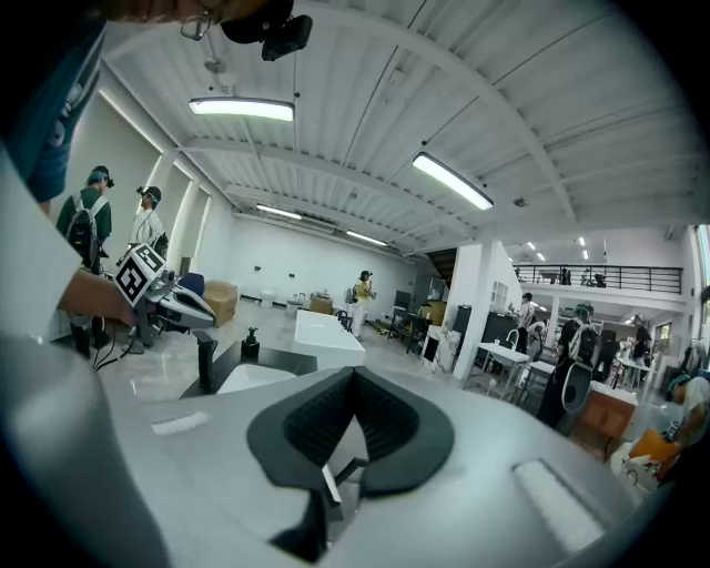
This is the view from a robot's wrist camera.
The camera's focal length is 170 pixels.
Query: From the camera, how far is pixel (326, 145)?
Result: 1.86 metres
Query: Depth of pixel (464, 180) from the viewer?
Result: 1.48 metres
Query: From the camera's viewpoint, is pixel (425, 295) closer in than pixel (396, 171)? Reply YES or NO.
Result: NO
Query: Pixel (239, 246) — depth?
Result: 4.59 metres
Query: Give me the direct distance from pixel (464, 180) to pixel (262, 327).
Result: 4.01 metres
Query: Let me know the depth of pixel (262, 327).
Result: 3.09 metres
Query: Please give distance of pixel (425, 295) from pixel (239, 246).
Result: 5.92 metres
